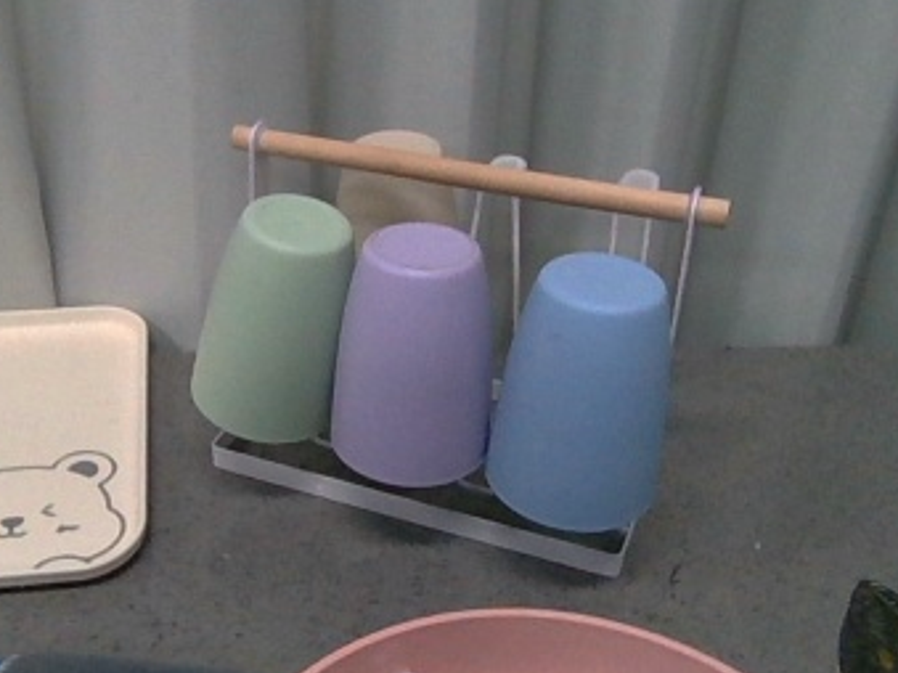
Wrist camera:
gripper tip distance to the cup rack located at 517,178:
42.6 centimeters
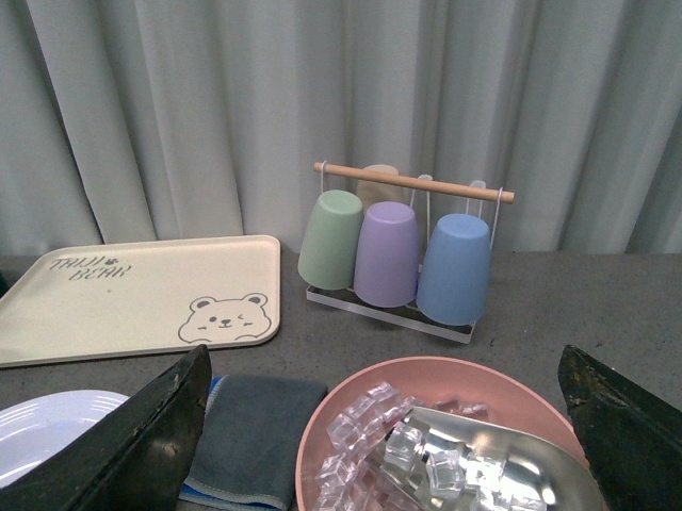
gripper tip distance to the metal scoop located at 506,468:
24.4 centimeters
